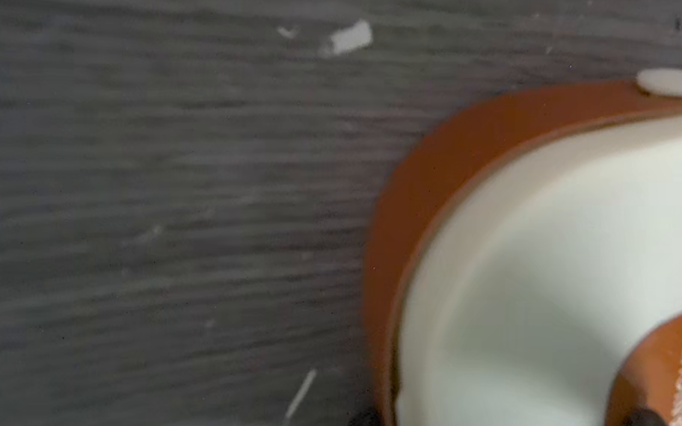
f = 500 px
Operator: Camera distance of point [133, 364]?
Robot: 0.081 m.
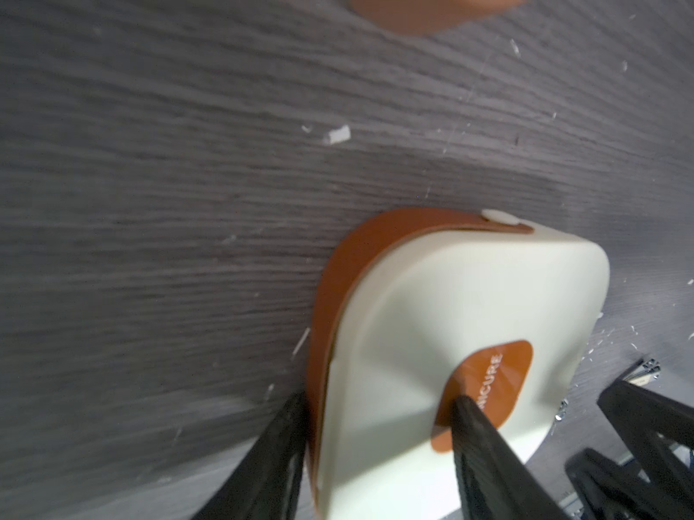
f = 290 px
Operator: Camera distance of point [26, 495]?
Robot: 0.075 m.
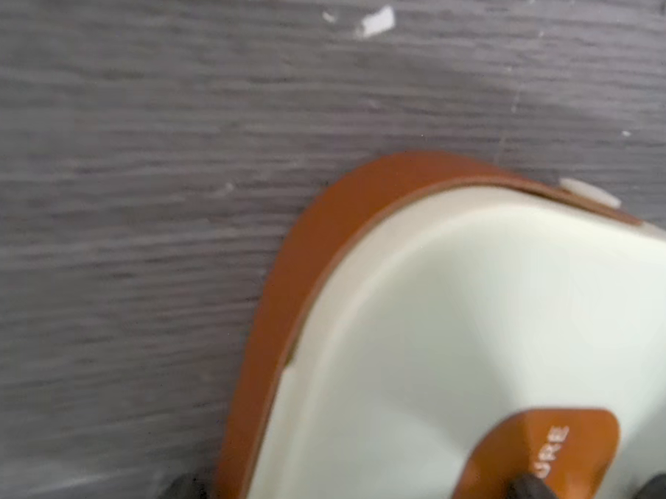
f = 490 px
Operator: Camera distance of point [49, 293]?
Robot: 0.076 m.
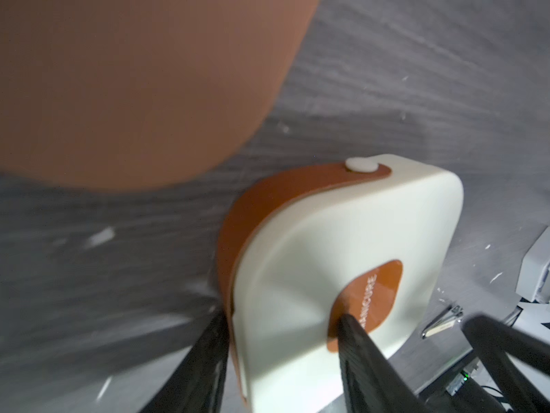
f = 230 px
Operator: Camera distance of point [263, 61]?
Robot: 0.063 m.
